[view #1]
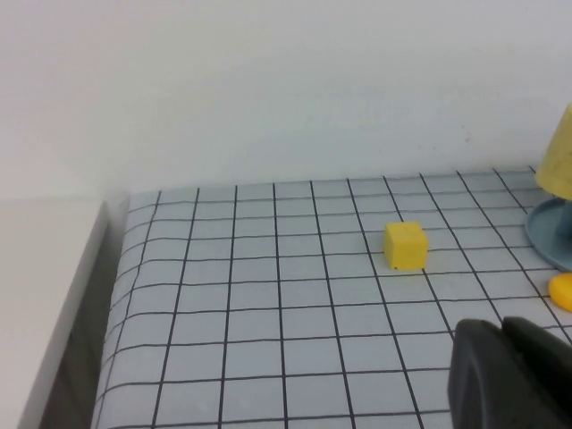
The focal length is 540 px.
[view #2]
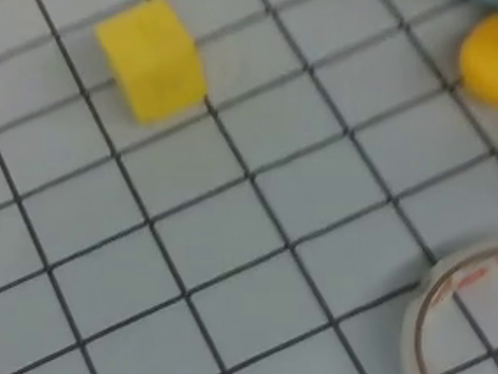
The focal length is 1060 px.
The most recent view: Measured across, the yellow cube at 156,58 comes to 3.8cm.
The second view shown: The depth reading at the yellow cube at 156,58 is 46.6cm.
